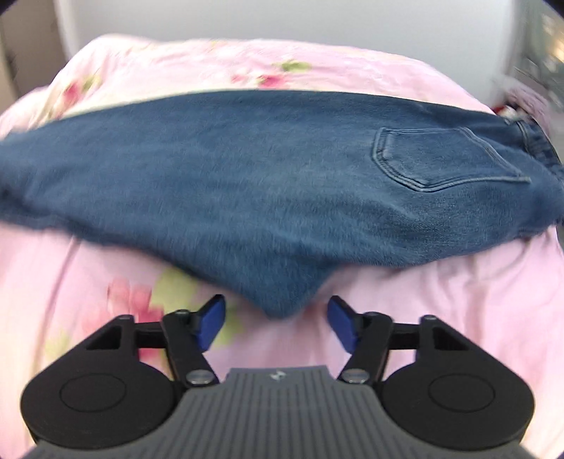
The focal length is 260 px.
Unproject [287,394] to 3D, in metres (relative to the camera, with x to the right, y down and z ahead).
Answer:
(0.002, 0.034, 0.051)

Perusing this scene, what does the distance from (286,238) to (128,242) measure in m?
0.12

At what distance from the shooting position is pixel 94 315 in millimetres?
141

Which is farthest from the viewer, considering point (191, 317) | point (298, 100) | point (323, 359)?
point (298, 100)

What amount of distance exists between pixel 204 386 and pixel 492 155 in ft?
1.04

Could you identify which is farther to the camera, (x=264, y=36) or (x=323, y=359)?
(x=264, y=36)

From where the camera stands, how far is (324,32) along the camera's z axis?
1.10 metres

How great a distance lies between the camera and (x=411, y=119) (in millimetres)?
252

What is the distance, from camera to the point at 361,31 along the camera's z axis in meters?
1.08

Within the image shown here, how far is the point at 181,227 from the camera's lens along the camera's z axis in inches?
6.66

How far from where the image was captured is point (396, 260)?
0.16 m

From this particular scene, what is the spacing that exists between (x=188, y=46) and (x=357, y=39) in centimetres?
108.0

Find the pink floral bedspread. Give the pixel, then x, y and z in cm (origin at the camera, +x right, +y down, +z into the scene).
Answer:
(458, 299), at (12.4, 4.3, 14.9)

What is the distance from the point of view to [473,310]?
141 millimetres

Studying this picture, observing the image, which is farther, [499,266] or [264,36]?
[264,36]

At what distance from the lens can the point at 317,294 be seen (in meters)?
0.15

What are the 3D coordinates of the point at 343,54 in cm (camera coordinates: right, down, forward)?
(13.6, -38.9, 44.9)

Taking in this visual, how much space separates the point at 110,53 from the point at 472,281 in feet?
3.12
